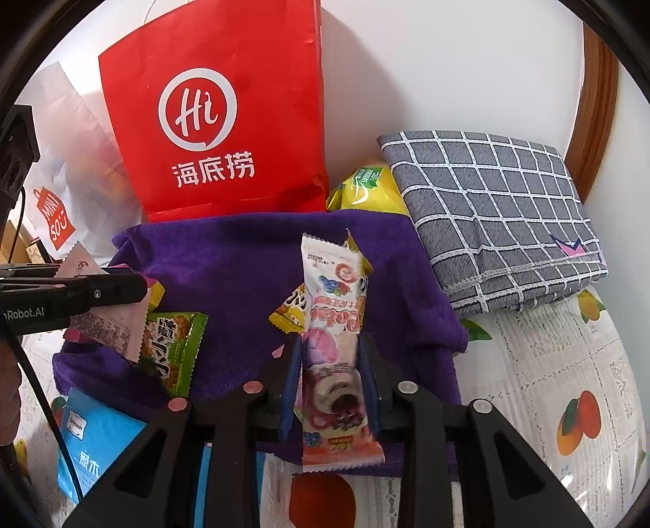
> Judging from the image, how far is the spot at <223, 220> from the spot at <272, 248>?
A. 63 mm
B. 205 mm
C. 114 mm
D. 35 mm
A
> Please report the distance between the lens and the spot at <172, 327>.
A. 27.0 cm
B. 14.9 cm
B
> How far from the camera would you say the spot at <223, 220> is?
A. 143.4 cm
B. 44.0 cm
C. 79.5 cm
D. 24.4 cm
D
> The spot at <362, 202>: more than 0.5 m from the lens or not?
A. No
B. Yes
A
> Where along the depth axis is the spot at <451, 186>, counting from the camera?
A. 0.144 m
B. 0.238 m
B
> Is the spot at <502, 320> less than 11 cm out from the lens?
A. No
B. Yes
A
